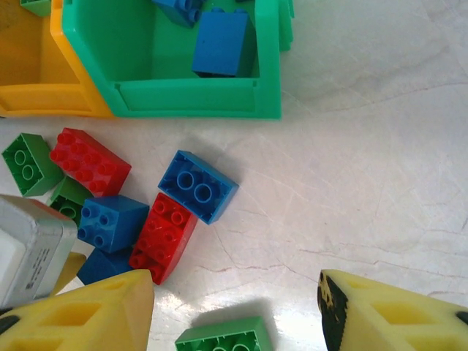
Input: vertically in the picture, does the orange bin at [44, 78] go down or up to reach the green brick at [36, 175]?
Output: down
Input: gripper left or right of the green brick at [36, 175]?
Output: right
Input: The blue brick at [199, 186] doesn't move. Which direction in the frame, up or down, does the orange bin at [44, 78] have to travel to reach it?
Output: down
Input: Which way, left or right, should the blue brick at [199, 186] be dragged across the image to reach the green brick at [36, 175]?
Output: left
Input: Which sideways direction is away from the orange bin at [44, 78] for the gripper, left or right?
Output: right
